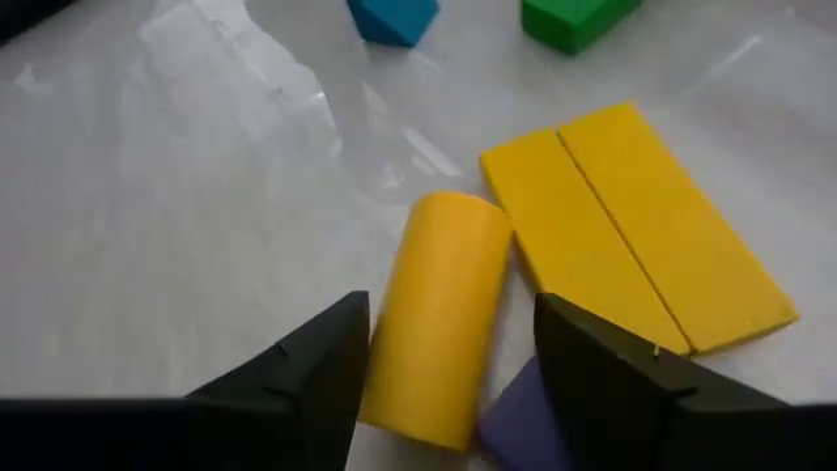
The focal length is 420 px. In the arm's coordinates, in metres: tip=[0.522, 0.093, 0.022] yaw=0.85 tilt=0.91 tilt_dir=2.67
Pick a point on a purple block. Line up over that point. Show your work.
Purple block: at (521, 437)
Going straight down, the gripper lands at: (456, 307)
Error right in the image ≈ 0.012 m
Error up in the image ≈ -0.031 m
Image right, in the arm's axes = (cos(yaw), sin(yaw)) = (cos(0.85), sin(0.85)) = (0.660, 0.751)
Image up, in the arm's axes = (-sin(yaw), cos(yaw)) = (-0.751, 0.660)
Move = error right × image right + error up × image up = 0.012 × (0.660, 0.751) + (-0.031) × (-0.751, 0.660) = (0.031, -0.011) m
Target = tip + move = (0.522, 0.093) + (0.031, -0.011) = (0.553, 0.082) m
Length of the move = √(0.031² + (-0.011)²) = 0.033 m
Lined up before the move (within 0.02 m)? 0.033 ≥ 0.02, so no
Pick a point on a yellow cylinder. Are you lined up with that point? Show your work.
Yellow cylinder: at (432, 339)
Going straight down, the gripper lands at: (456, 307)
Error right in the image ≈ -0.004 m
Error up in the image ≈ -0.010 m
Image right, in the arm's axes = (cos(yaw), sin(yaw)) = (cos(0.85), sin(0.85)) = (0.660, 0.751)
Image up, in the arm's axes = (-sin(yaw), cos(yaw)) = (-0.751, 0.660)
Move = error right × image right + error up × image up = -0.004 × (0.660, 0.751) + (-0.010) × (-0.751, 0.660) = (0.005, -0.010) m
Target = tip + move = (0.522, 0.093) + (0.005, -0.010) = (0.527, 0.083) m
Length of the move = √(0.005² + (-0.010)²) = 0.011 m
Lined up (within 0.02 m)? 0.011 < 0.02, so yes
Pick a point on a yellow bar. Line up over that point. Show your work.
Yellow bar: at (585, 268)
Going straight down, the gripper lands at: (456, 307)
Error right in the image ≈ 0.033 m
Error up in the image ≈ 0.009 m
Image right, in the arm's axes = (cos(yaw), sin(yaw)) = (cos(0.85), sin(0.85)) = (0.660, 0.751)
Image up, in the arm's axes = (-sin(yaw), cos(yaw)) = (-0.751, 0.660)
Move = error right × image right + error up × image up = 0.033 × (0.660, 0.751) + 0.009 × (-0.751, 0.660) = (0.015, 0.031) m
Target = tip + move = (0.522, 0.093) + (0.015, 0.031) = (0.537, 0.124) m
Length of the move = √(0.015² + 0.031²) = 0.034 m
Lined up before the move (within 0.02 m)? 0.034 ≥ 0.02, so no
